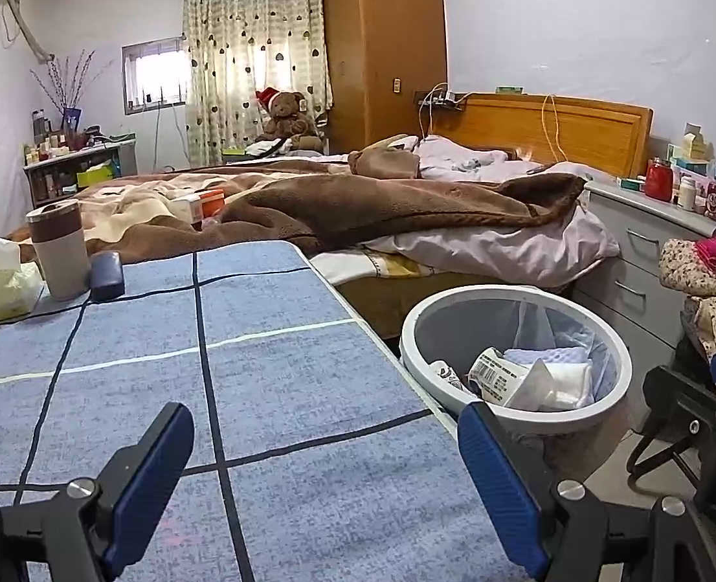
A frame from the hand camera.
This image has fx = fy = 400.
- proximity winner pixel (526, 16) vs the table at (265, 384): The table at (265, 384).
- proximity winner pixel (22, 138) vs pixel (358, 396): Pixel (358, 396).
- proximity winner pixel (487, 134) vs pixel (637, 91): Pixel (637, 91).
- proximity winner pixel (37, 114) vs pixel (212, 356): Pixel (212, 356).
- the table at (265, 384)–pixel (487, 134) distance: 180 centimetres.
